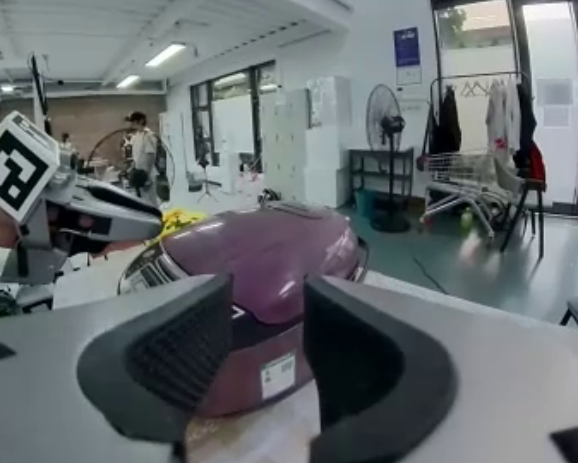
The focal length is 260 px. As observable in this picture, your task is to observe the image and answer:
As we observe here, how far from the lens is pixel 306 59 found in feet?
10.53

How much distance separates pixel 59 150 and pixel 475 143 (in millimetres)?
3428

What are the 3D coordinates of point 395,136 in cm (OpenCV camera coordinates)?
(115.9, -96.2, 255.2)

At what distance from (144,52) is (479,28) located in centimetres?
473.7

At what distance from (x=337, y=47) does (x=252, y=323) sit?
3.69 m

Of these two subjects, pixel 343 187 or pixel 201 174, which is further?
pixel 201 174

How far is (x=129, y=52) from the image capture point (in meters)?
2.94

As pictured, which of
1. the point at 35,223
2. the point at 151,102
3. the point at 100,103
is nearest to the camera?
the point at 35,223

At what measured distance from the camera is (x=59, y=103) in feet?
11.80

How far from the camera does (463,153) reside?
2.50m

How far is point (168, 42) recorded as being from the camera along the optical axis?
3.05 meters

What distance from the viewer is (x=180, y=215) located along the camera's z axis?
70.8 centimetres

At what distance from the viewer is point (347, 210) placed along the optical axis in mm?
3209

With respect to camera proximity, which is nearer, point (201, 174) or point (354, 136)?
point (354, 136)

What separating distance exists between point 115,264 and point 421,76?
10.654 ft

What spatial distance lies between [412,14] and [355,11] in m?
0.76

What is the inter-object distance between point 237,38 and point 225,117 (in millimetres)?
1741

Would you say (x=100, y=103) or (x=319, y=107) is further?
(x=100, y=103)

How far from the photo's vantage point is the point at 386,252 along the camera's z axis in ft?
7.49

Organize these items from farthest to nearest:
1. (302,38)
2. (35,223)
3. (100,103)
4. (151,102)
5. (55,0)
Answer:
(151,102)
(100,103)
(302,38)
(55,0)
(35,223)

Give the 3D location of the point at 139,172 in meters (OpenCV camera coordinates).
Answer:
(-1.266, -0.445, 1.964)

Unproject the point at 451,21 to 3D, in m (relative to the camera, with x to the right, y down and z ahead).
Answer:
(2.000, -2.270, 2.100)

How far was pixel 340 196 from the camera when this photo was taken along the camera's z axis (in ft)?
10.79
